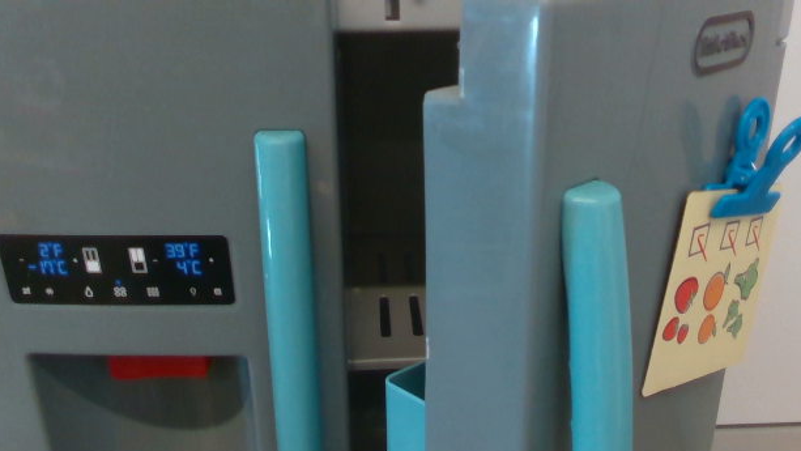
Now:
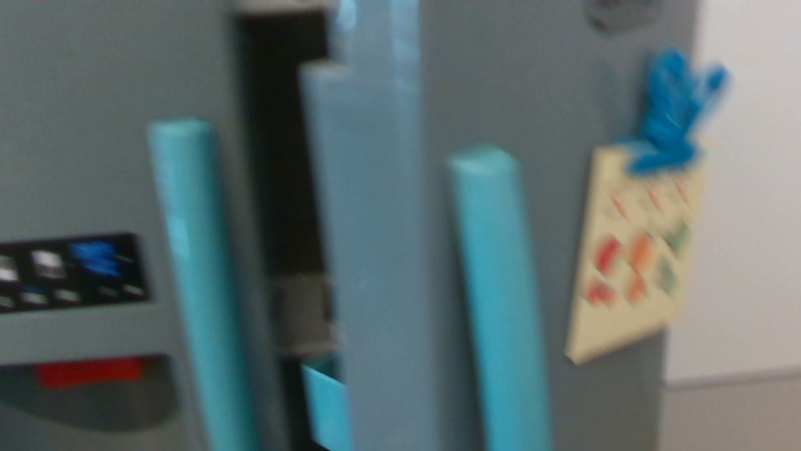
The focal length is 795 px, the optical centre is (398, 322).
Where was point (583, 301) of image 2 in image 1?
[660, 338]
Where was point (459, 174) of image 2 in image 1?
[566, 204]
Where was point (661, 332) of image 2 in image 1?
[722, 372]
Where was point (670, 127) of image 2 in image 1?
[753, 174]
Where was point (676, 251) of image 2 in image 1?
[744, 294]
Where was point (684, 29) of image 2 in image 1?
[772, 79]
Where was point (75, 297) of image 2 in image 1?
[159, 294]
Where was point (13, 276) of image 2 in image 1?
[99, 268]
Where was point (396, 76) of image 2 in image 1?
[518, 106]
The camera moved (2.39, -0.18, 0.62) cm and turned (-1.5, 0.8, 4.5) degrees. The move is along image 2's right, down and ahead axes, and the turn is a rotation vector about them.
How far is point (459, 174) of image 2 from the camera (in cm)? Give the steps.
Same point in image 1: (566, 204)
Lens distortion: small
With the camera's turn undone = (566, 204) rotated by (1.5, -0.8, -4.5) degrees = (545, 171)
Disparity in x = 545 - 459 = 86 px
Pixels from centre = 545 - 398 = 147 px
Depth = (focal length * move right - pixels from centre * move ahead) / disparity = (795 * 2.39 - 147 * 0.62) / 86 = (1900.05 - 91.14) / 86 = 1808.91 / 86 = 21.0 cm
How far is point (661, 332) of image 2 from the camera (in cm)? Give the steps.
Same point in image 1: (722, 372)
Lens distortion: small
With the camera's turn undone = (722, 372) rotated by (1.5, -0.8, -4.5) degrees = (711, 326)
Disparity in x = 711 - 661 = 50 px
Pixels from centre = 711 - 398 = 313 px
Depth = (focal length * move right - pixels from centre * move ahead) / disparity = (795 * 2.39 - 313 * 0.62) / 50 = (1900.05 - 194.06) / 50 = 1705.99 / 50 = 34.1 cm
